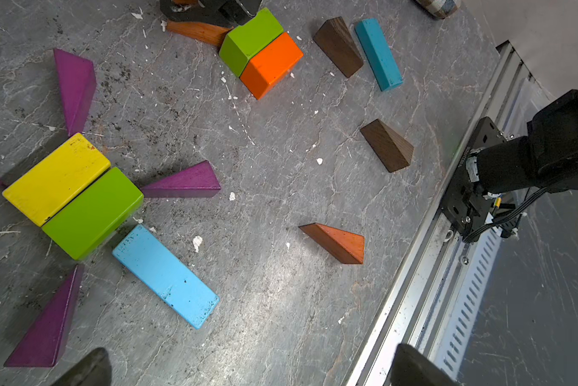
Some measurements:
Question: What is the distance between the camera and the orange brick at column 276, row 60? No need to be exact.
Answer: 11 in or so.

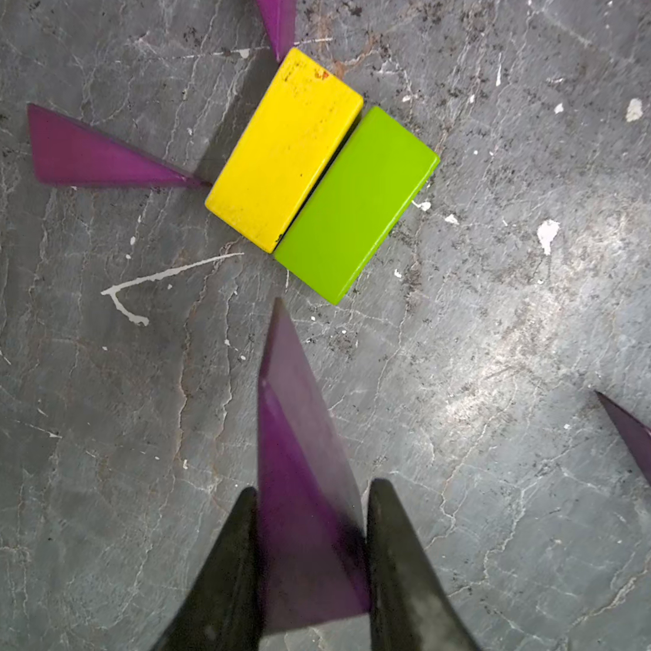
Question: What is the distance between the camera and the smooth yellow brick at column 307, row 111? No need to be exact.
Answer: 5 in or so.

